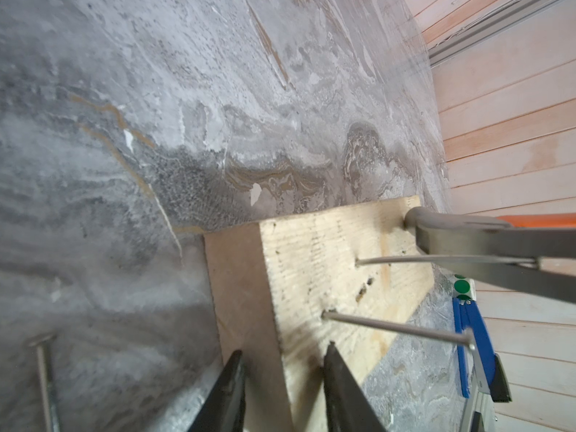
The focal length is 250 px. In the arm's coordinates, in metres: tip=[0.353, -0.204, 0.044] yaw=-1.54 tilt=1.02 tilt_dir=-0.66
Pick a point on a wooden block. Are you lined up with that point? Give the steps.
Wooden block: at (284, 271)
Going straight down, the gripper lands at: (284, 357)
Gap right in the picture ≈ -0.013 m
Gap up in the picture ≈ 0.029 m
Picture right, in the arm's axes = (cos(yaw), sin(yaw)) = (cos(-1.54), sin(-1.54)) = (0.031, -1.000)
Picture up, in the arm's axes = (-sin(yaw), cos(yaw)) = (1.000, 0.031)
Move = gap right × picture right + gap up × picture up = -0.013 × (0.031, -1.000) + 0.029 × (1.000, 0.031) = (0.029, 0.014) m
New position = tip + move = (0.353, -0.204) + (0.029, 0.014) = (0.382, -0.190) m
Distance to move = √(0.029² + 0.014²) = 0.032 m
Lined up (within 0.02 m)? 0.032 ≥ 0.02, so no
